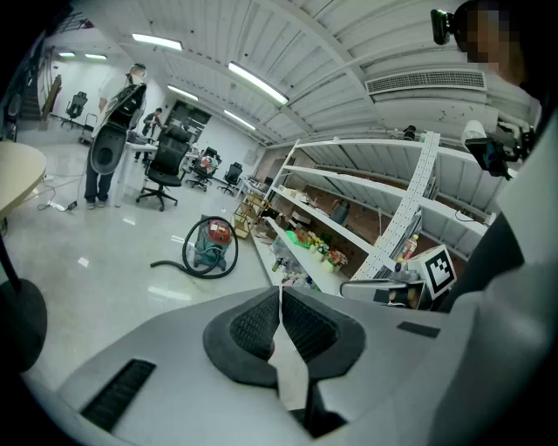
Question: Depth-wise, which is further back, the spot at (171,205) or the vacuum cleaner at (212,244)?
Answer: the spot at (171,205)

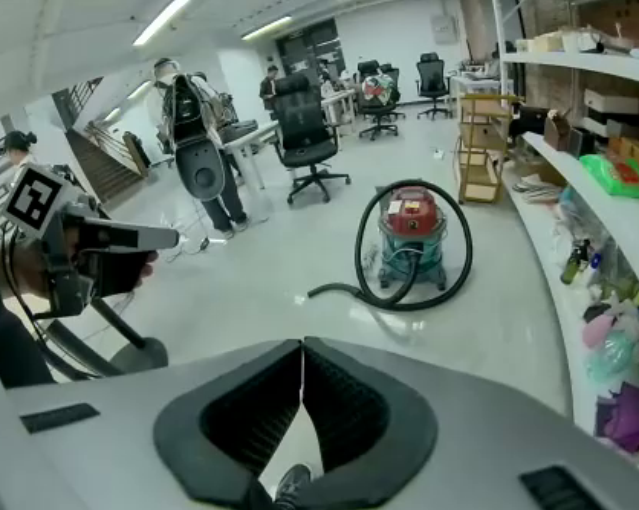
Question: Depth-wise, which is further back, the cleaner at (413,240) or the spot at (494,130)?
Answer: the spot at (494,130)

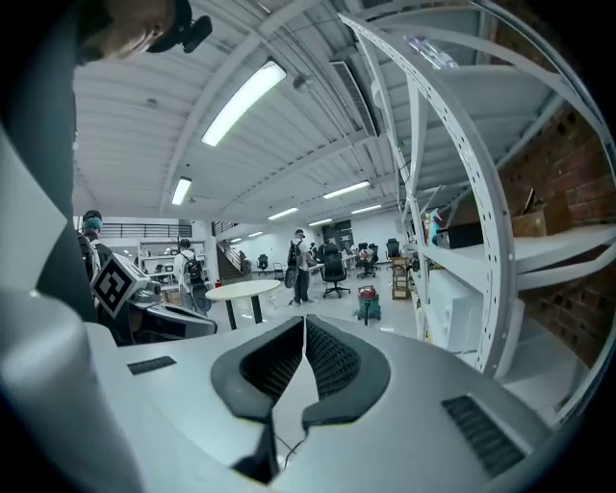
Question: Depth-wise, which is further back, the spot at (336,249) or the vacuum cleaner at (366,304)?
Answer: the spot at (336,249)

